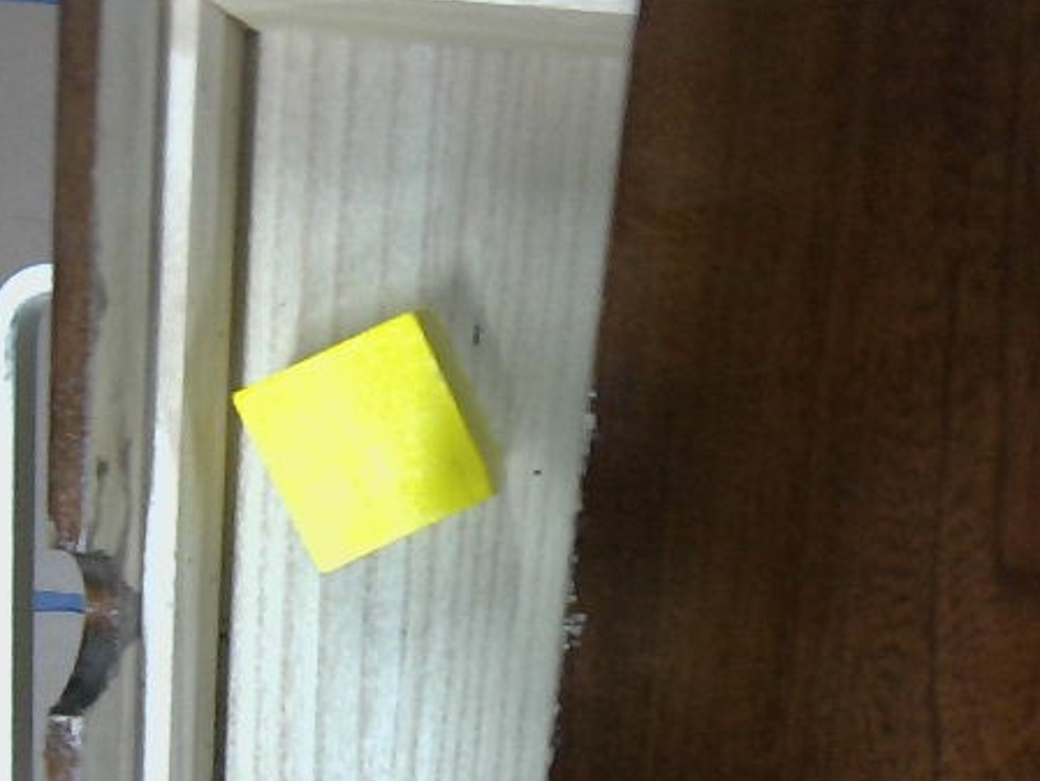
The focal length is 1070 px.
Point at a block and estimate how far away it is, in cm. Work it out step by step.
Position in the image: (367, 446)
Opposite edges: (324, 353), (407, 534)
Apparent size = √((407 - 324)² + (534 - 353)²) = 199 px
Physical size ≈ 5.5 cm
Distance = focal length × physical size / apparent size = 1070 × 5.5 / 199 = 29.6 cm
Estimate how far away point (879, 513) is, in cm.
23.2
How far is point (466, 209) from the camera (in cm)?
31.2
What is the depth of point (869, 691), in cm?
23.9
